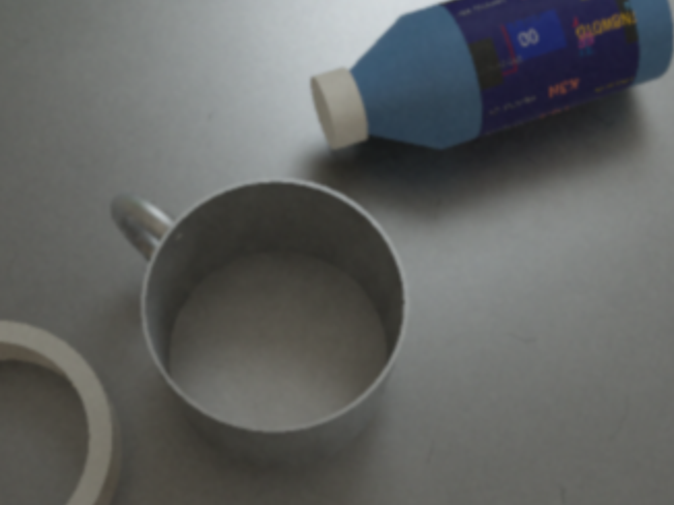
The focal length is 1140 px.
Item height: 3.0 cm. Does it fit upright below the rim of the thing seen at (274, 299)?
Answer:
Yes.
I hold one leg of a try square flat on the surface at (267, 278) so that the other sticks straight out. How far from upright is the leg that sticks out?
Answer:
~0°.
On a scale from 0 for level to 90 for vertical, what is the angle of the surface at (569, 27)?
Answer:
~21°.
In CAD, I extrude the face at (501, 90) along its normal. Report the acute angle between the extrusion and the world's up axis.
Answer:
~53°.
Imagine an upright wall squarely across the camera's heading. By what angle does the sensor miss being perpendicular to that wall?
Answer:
~21°.
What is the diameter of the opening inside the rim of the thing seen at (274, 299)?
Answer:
~8.5 cm.
